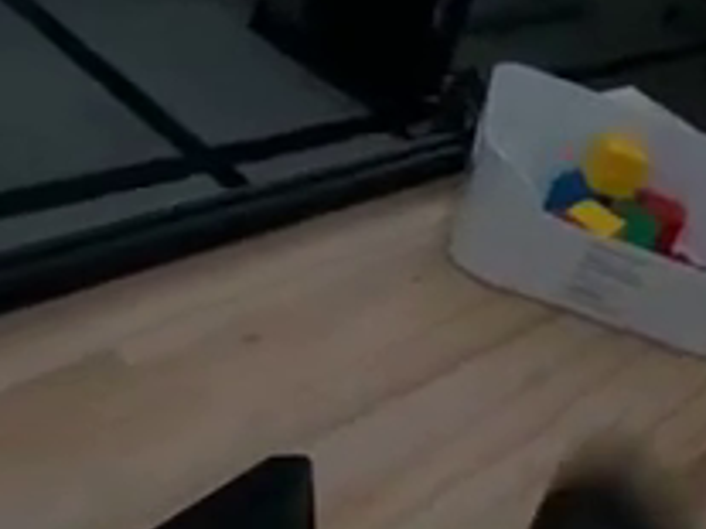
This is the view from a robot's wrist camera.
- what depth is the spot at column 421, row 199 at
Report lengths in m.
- 0.69 meters
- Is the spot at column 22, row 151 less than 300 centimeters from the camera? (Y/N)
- Y
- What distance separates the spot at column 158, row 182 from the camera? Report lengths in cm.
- 215 centimeters
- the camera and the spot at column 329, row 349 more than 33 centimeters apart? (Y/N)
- Y
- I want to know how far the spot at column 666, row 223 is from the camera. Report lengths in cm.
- 70 centimeters
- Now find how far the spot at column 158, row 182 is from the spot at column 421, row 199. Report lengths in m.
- 1.52 meters
